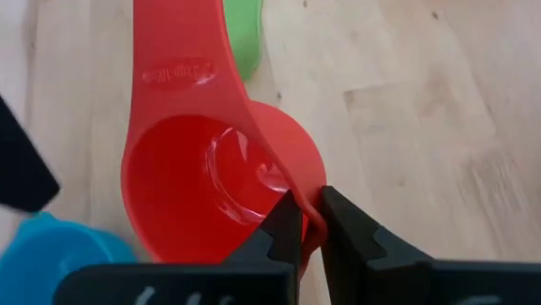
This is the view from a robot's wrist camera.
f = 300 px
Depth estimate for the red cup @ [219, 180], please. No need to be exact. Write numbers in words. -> Fourteen centimetres.
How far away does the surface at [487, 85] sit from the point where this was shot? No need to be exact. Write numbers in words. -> Twenty-one centimetres.
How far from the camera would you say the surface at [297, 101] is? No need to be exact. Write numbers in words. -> Twenty-two centimetres.
